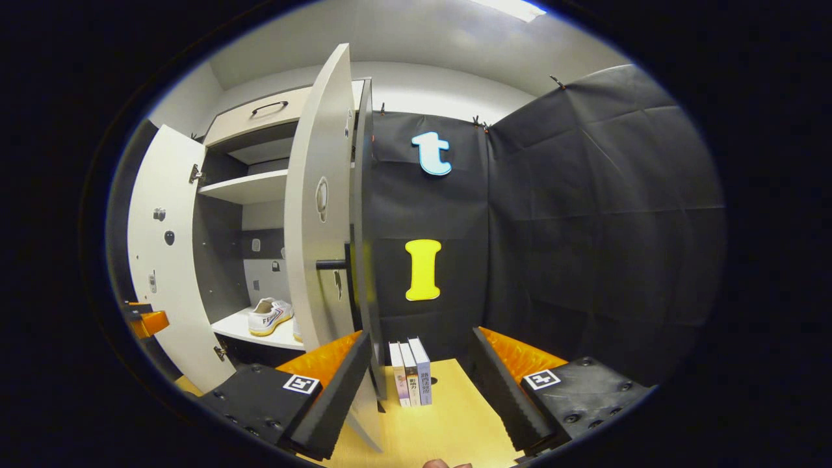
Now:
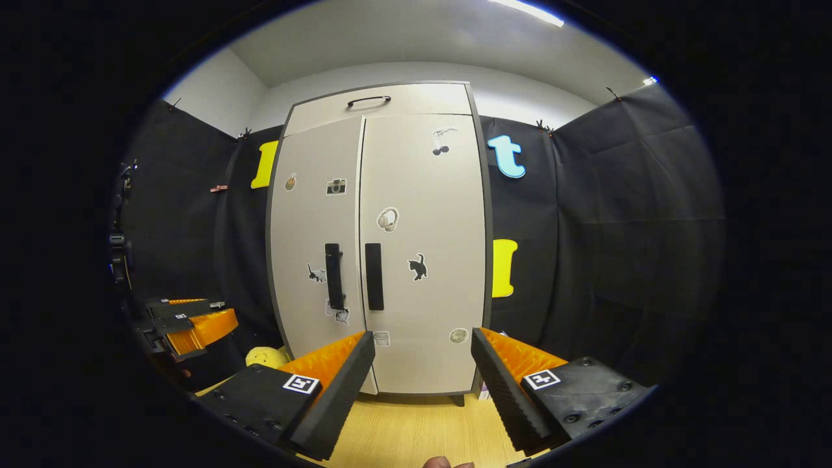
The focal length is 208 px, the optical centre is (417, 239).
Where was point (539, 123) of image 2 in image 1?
[475, 119]
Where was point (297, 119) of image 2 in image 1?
[214, 130]
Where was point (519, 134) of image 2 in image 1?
[450, 131]
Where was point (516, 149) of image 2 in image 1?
[443, 146]
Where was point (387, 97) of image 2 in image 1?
[285, 102]
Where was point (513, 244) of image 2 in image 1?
[436, 244]
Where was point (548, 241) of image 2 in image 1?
[478, 240]
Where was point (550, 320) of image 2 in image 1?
[487, 322]
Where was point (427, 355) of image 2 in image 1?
hidden
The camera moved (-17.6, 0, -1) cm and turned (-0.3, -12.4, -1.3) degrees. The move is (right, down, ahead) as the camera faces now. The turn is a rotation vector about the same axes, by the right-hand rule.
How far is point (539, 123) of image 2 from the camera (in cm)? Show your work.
Same point in image 1: (475, 119)
Lens distortion: too large to triangulate
Estimated depth: about 97.0 cm
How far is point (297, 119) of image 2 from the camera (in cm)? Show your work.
Same point in image 1: (214, 130)
Lens distortion: too large to triangulate
Estimated depth: about 42.3 cm
